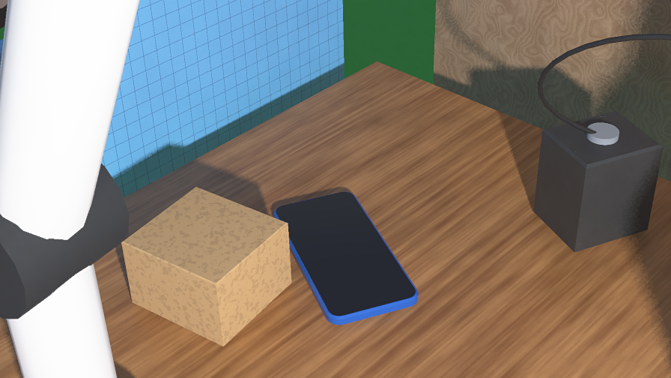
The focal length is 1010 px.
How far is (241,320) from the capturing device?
69.9cm

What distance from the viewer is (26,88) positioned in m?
0.397

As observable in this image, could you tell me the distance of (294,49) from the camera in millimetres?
1013

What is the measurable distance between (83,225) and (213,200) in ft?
0.840

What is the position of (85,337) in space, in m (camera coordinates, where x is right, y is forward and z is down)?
(-0.128, 0.518, 0.076)

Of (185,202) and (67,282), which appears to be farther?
(185,202)

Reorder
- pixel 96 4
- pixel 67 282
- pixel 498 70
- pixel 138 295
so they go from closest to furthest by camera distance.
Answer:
pixel 96 4, pixel 67 282, pixel 138 295, pixel 498 70

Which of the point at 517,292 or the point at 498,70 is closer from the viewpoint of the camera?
the point at 517,292

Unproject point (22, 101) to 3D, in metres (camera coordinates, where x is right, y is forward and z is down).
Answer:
(-0.125, 0.403, -0.035)

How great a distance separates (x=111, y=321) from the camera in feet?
2.344

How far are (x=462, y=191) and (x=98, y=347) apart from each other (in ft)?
1.277

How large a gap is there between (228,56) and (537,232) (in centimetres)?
34.3

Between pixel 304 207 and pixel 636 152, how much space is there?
258 mm

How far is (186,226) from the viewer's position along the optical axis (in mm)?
710

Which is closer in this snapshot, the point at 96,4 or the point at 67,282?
the point at 96,4

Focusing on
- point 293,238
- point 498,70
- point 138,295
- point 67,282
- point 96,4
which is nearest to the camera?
point 96,4

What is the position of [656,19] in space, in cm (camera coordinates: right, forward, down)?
(28.9, 90.7, -15.3)

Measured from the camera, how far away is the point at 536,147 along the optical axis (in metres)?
0.887

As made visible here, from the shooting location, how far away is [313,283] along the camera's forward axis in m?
0.731

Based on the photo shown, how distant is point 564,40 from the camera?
0.988 m

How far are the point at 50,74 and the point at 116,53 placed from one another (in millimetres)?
26

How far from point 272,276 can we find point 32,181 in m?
0.301

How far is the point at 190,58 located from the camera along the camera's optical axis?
0.913 meters
